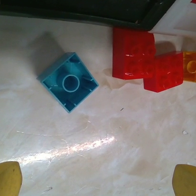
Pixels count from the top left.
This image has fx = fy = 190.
Operator: For the light blue brick at [68, 82], what's the left/right correction for the gripper (meters)? Format: JSON Use signs: + is left.
Robot: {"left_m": 0.022}
Operator: The gripper needs to line up with the black bin at [66, 7]; what side-to-side move does that take (meters)? Format: JSON Positive means left.
Robot: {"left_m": 0.019}
Operator: find the forward offset of the light blue brick at [68, 82] from the fingertips along the gripper's axis
Give it in meters. Format: JSON
Robot: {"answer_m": 0.063}
Operator: Give the along-axis distance from the fingertip plane to the black bin at [66, 7]. Give it in meters. Format: JSON
Robot: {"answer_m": 0.054}
